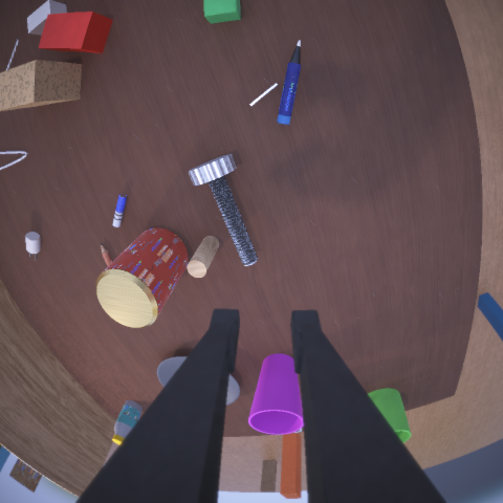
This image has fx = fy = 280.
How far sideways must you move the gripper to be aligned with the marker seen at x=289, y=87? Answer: 22 millimetres to the right
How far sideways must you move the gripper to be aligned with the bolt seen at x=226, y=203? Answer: 41 millimetres to the left
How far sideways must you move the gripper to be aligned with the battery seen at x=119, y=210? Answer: 184 millimetres to the left
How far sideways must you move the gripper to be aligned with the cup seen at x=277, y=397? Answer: 13 millimetres to the right
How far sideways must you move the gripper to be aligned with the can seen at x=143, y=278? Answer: 117 millimetres to the left
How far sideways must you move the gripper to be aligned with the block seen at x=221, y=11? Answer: 43 millimetres to the left
